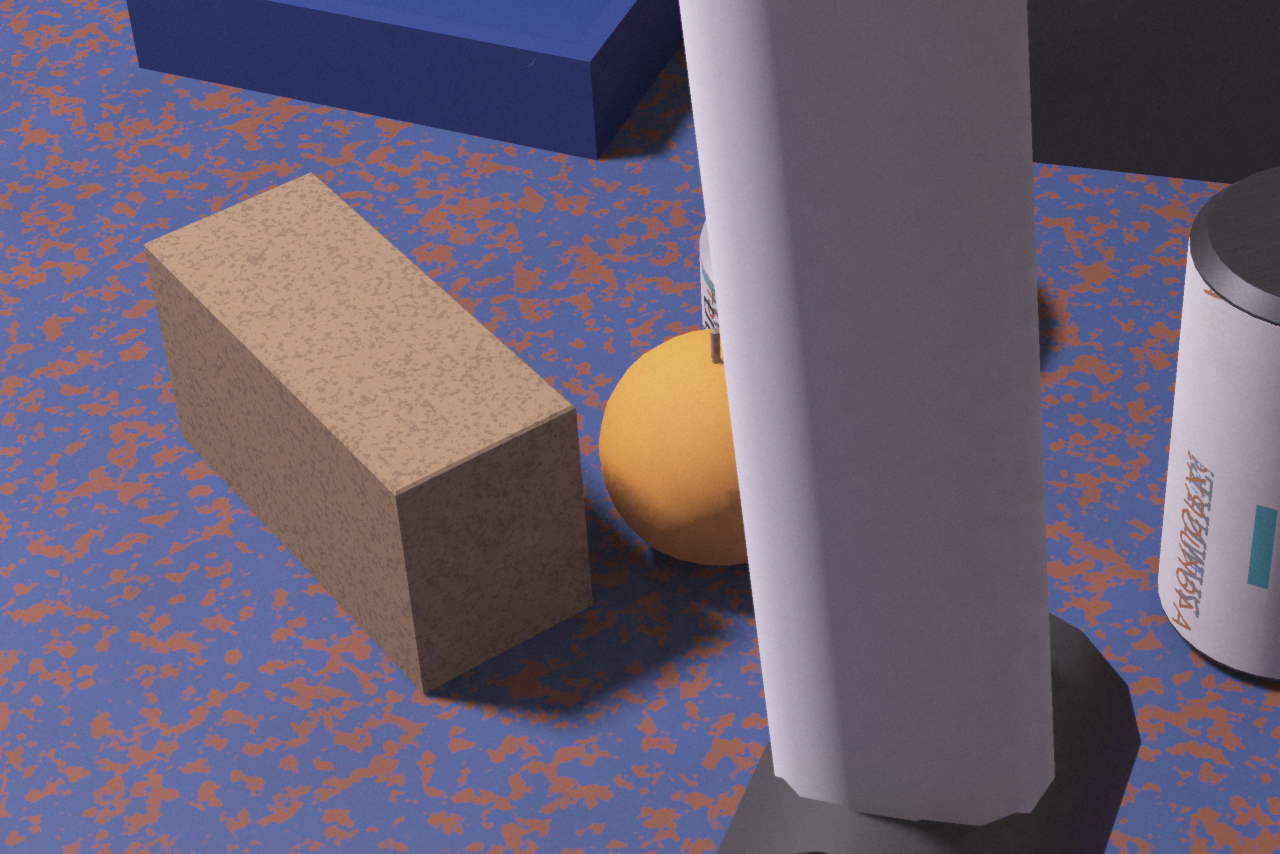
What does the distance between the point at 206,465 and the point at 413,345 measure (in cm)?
10.6

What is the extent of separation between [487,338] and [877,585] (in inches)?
10.46

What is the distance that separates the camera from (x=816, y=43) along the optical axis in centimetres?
43.2

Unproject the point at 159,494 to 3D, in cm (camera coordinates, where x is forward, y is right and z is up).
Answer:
(81.5, -13.7, -1.9)

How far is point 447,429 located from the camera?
721mm

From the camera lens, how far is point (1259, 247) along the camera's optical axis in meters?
0.677

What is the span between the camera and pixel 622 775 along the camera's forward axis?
724 millimetres

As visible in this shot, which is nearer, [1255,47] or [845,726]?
[845,726]

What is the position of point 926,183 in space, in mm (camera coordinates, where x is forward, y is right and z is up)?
(448, 45, 38)

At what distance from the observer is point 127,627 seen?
2.541 feet

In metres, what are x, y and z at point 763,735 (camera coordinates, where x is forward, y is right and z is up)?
(0.732, 0.032, -0.079)

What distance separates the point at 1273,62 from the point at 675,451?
252 mm

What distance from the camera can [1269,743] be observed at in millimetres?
721

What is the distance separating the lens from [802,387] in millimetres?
476

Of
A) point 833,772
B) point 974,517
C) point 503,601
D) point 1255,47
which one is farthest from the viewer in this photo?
point 1255,47

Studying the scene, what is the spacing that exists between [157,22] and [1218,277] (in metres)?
0.432

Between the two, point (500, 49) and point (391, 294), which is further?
point (500, 49)

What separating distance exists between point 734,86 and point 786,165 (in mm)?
15

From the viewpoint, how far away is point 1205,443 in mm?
701

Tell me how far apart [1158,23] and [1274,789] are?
26.7 cm

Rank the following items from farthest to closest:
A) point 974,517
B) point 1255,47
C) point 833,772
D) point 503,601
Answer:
point 1255,47
point 503,601
point 833,772
point 974,517

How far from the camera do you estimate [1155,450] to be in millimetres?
808
